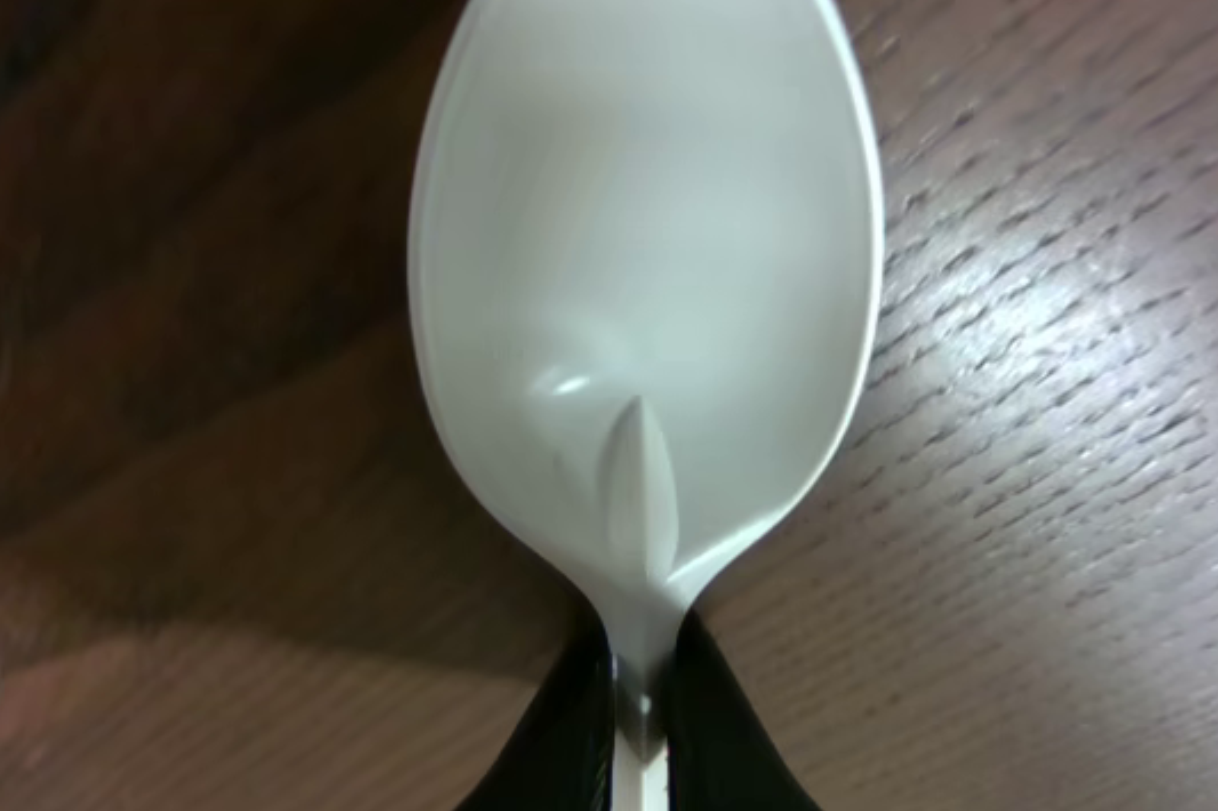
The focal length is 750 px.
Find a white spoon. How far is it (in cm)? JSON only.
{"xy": [645, 291], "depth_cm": 7.0}
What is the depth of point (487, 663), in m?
0.095
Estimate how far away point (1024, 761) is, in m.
0.107
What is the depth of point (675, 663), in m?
0.080
